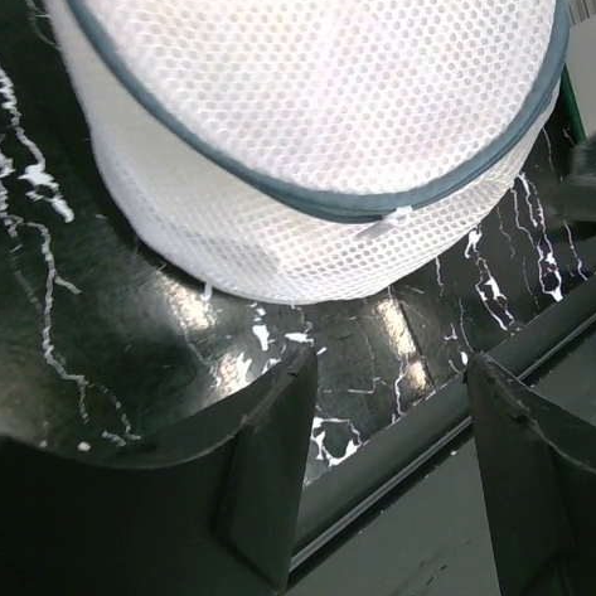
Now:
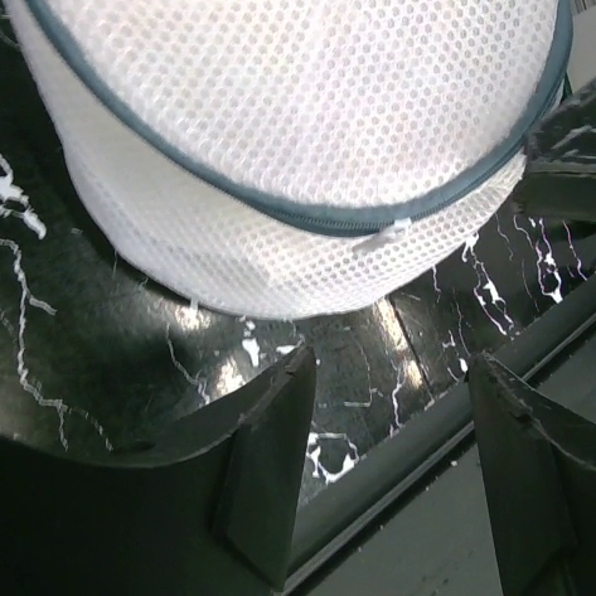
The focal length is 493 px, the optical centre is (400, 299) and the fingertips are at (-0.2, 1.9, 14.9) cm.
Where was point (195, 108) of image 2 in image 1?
[215, 100]
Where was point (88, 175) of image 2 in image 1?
[115, 163]
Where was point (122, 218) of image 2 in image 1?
[145, 204]
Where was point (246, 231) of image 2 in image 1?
[258, 218]
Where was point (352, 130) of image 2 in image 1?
[358, 123]
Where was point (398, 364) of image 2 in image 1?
[401, 355]
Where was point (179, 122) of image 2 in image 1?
[200, 113]
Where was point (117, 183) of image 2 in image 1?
[141, 170]
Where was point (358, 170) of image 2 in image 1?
[363, 160]
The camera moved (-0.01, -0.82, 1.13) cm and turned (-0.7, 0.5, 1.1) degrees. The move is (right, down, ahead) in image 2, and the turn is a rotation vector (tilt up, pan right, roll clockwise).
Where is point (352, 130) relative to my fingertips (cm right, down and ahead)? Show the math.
In image 1: (358, 123)
Lens distortion: small
With the camera's turn undone = (358, 123) rotated by (0.7, -0.5, -1.1) degrees = (350, 117)
Shift in y = 117 − 130 = -13 px
Pixels from centre = 117 − 299 = -182 px
Depth = (focal length × move down − pixels from centre × move ahead) / shift = (493 × (-0.82) − (-182) × 1.13) / (-13) = (-404.26 − (-205.66)) / (-13) = -198.6 / (-13) = 15.3 cm
Right of the camera = (x − centre x) × depth / focal length = (352 − 400) × 15.3 / 493 = -1.5 cm
Down from the camera = (y − centre y) × depth / focal length = (130 − 299) × 15.3 / 493 = -5.2 cm
Offset = (right, down, depth) − fingertips = (-1.5, -5.2, 15.3) − (-0.2, 1.9, 14.9) = (-1.3, -7.1, 0.4) cm
Would the fingertips close on that exact spot? no
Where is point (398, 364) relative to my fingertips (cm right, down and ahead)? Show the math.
In image 1: (401, 355)
Lens distortion: small
With the camera's turn undone = (401, 355) rotated by (0.7, -0.5, -1.1) degrees = (398, 349)
Shift in y = 349 − 364 = -15 px
Pixels from centre = 349 − 299 = 50 px
Depth = (focal length × move down − pixels from centre × move ahead) / shift = (493 × (-0.82) − 50 × 1.13) / (-15) = (-404.26 − 56.5) / (-15) = -460.76 / (-15) = 30.7 cm
Right of the camera = (x − centre x) × depth / focal length = (398 − 400) × 30.7 / 493 = -0.1 cm
Down from the camera = (y − centre y) × depth / focal length = (364 − 299) × 30.7 / 493 = 4.0 cm
Offset = (right, down, depth) − fingertips = (-0.1, 4.0, 30.7) − (-0.2, 1.9, 14.9) = (0.1, 2.1, 15.8) cm
Would the fingertips close on that exact spot? no
